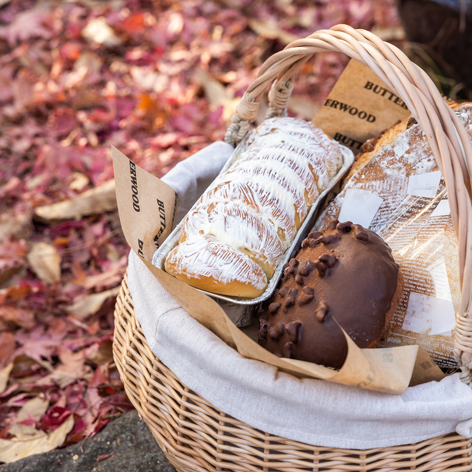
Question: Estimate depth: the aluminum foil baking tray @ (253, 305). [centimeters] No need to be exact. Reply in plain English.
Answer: Somewhere near 50 cm.

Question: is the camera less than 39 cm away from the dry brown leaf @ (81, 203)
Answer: No

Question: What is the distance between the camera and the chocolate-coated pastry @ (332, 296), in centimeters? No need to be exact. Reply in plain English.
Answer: 46 cm.

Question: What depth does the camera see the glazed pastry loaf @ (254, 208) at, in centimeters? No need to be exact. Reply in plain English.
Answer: 50 cm.

